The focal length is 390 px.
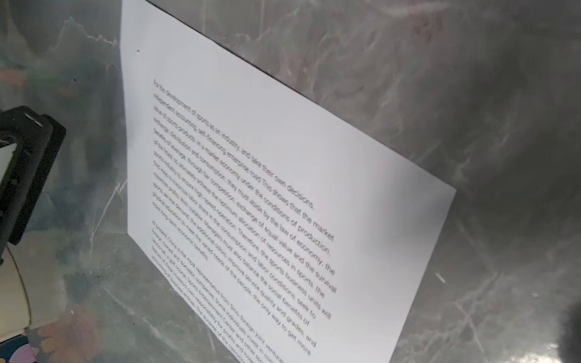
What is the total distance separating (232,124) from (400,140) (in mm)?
91

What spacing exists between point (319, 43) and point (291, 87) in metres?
0.021

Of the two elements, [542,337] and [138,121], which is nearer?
[542,337]

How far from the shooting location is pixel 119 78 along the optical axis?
0.269 m

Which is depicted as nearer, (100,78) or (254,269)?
(254,269)

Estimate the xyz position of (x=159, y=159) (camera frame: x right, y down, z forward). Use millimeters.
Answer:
(-71, -11, 250)

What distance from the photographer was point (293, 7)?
0.144 m

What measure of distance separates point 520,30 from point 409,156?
1.76 inches

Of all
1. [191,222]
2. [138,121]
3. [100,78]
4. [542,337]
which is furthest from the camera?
[100,78]

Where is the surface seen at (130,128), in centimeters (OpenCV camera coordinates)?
(-9.2, -2.9, 27.2)

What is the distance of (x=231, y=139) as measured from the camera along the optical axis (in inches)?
7.47

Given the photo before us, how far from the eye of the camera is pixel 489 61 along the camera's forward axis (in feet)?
0.301

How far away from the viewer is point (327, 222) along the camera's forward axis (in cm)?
14.9

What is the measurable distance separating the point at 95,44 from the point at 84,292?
0.247 m

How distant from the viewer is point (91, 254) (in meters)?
0.393

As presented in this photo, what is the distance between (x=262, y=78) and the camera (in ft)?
0.540

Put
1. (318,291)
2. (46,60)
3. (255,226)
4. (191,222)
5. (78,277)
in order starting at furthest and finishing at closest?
(78,277) > (46,60) > (191,222) > (255,226) > (318,291)

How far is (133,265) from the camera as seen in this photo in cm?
31.9

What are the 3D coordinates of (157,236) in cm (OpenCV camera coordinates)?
(-7.9, 3.4, 27.4)

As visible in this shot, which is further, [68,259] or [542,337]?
[68,259]

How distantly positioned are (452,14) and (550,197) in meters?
0.052

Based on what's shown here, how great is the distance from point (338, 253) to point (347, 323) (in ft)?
0.091

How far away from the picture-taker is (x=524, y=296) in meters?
0.093
